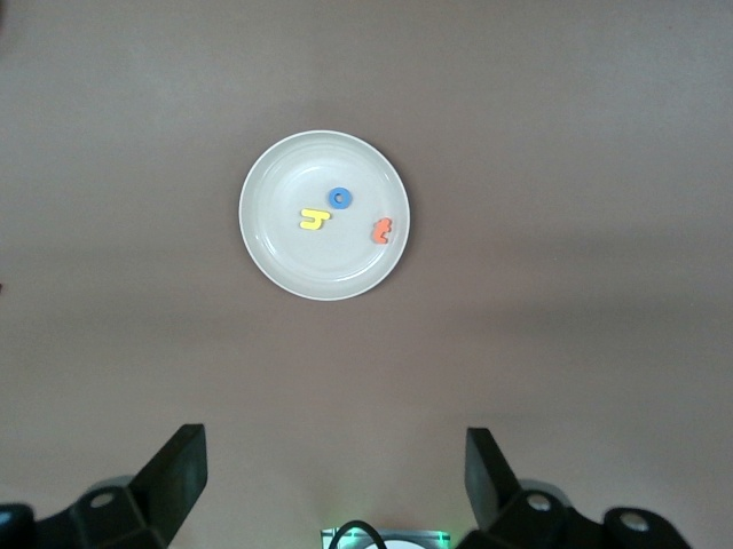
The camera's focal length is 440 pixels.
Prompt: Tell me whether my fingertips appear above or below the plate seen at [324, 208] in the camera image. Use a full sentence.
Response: The fingertips appear below the plate seen at [324, 208] in the camera image.

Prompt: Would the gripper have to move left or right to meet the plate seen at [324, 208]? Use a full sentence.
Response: To grasp the plate seen at [324, 208], the jaws have to slide left.

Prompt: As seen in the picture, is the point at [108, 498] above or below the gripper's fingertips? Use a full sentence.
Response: In the picture, the point at [108, 498] is below the gripper's fingertips.

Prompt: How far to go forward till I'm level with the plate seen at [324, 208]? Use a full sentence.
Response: Looking down the gripper's axis, the fingertips are behind the plate seen at [324, 208] by 38.3 centimetres.

